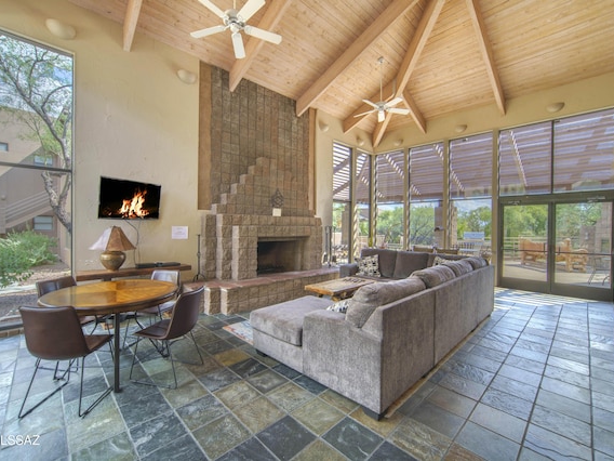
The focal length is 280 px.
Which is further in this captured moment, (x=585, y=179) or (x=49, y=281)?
(x=585, y=179)

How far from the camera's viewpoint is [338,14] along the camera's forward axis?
192 inches

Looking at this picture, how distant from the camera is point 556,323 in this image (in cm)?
425

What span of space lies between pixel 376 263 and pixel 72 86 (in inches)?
224

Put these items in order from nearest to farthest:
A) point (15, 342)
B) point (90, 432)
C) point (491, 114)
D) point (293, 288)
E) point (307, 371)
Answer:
point (90, 432), point (307, 371), point (15, 342), point (293, 288), point (491, 114)

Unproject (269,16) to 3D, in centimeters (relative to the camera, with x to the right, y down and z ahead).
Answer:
(-58, -325, 423)

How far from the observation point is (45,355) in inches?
73.1

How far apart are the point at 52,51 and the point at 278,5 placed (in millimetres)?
3135

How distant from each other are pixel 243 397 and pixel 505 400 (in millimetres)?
2079

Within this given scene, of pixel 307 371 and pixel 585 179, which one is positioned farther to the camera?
pixel 585 179

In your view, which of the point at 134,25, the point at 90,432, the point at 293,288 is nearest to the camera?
the point at 90,432

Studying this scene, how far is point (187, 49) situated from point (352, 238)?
5926 millimetres

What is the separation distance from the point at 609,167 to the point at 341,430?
7009mm

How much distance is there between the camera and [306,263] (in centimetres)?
610

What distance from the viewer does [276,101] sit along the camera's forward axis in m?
6.16

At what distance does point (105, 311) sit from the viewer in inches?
79.0

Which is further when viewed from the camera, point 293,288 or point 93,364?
point 293,288

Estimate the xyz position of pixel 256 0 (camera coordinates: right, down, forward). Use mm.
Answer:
(-521, -2350, 2838)

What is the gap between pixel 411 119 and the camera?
7781 millimetres

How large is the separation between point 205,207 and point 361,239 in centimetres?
494

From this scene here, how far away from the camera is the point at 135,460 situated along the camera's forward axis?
5.09 feet

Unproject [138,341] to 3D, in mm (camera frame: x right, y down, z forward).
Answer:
(-1879, 1235, 3022)

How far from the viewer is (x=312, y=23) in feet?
16.2
